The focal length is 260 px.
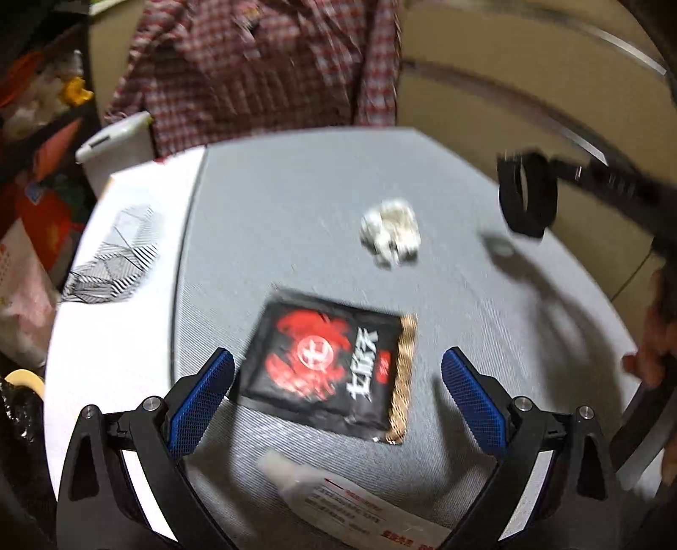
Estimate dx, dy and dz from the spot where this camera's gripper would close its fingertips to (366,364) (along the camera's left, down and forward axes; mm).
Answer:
(-15, 12, 0)

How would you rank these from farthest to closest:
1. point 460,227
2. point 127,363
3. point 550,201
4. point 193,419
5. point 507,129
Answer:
point 507,129 > point 460,227 > point 550,201 > point 127,363 > point 193,419

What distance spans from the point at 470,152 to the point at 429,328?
0.37 m

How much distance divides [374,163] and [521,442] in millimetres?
308

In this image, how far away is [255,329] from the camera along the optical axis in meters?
0.14

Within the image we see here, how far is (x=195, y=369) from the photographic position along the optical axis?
0.12 meters

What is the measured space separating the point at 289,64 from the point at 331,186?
0.56 metres

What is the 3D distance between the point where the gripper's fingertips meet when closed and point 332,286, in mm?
45

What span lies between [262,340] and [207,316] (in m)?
0.04

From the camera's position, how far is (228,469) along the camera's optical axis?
0.09 metres

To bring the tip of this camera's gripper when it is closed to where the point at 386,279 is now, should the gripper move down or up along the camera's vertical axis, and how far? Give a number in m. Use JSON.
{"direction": "up", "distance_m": 0.032}

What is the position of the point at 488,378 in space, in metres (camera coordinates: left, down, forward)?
(-0.056, 0.038, 0.081)

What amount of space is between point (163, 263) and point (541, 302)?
0.30 meters

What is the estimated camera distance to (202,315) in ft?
0.47

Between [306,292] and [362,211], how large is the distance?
0.330ft

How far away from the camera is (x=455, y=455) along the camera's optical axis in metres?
0.10

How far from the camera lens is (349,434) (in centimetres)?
10.6

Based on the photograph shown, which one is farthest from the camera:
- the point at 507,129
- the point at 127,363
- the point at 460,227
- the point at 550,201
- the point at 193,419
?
the point at 507,129

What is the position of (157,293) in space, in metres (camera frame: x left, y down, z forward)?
(0.125, 0.012, 0.148)

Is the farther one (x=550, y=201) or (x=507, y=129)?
(x=507, y=129)

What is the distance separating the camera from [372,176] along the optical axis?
0.27 m

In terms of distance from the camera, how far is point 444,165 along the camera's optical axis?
1.042 feet

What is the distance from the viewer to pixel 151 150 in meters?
0.57

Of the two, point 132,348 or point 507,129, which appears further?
point 507,129

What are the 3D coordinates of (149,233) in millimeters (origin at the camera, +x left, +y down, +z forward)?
(166, -37, 183)

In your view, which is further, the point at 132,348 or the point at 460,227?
the point at 460,227

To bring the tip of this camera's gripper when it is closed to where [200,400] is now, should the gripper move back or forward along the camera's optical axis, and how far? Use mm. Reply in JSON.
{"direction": "back", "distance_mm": 55}
